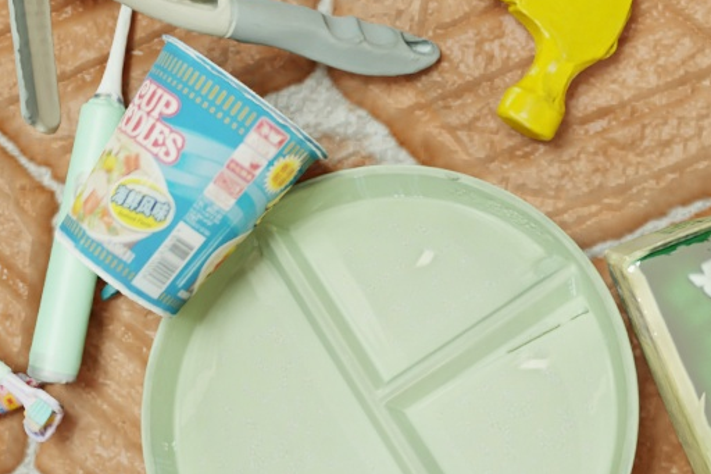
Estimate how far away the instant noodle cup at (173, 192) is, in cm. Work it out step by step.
Edge pixels: (249, 88), (105, 282)
Real span ≈ 11.5 cm
Span in pixels = sqrt((249 - 105)^2 + (282 - 88)^2) = 242 px
Focal length ≈ 1270 px
Depth = focal length * real span / span in pixels = 1270 * 11.5 / 242 = 60.4 cm
